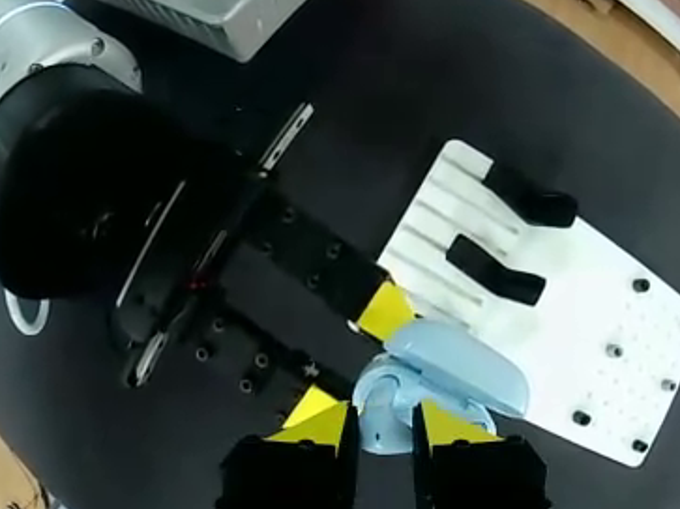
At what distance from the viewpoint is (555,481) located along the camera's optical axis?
0.250 metres

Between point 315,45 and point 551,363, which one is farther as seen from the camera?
point 315,45

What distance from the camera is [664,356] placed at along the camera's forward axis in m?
0.251

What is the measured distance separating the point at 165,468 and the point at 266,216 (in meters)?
0.256

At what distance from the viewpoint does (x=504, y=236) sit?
26.9 centimetres

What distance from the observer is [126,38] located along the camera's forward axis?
0.314 metres

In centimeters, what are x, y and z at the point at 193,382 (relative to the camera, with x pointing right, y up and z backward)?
(-11.2, -9.4, -27.2)

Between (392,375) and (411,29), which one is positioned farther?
(411,29)

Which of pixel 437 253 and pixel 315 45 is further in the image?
pixel 315 45

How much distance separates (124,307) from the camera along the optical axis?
0.435 feet

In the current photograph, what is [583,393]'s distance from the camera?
0.827 ft

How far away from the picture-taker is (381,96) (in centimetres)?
29.4

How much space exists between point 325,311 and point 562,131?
0.799 ft

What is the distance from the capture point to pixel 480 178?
274 millimetres

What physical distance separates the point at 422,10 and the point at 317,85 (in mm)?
123

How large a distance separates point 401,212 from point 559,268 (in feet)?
0.415

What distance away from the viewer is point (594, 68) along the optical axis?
0.955 ft

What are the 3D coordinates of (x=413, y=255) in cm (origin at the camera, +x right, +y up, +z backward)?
(5.0, -0.1, -27.0)

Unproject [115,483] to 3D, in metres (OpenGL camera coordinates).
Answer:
(-0.207, -0.196, -0.265)

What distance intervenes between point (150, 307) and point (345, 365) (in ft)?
0.548

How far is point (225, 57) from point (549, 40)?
0.972 feet
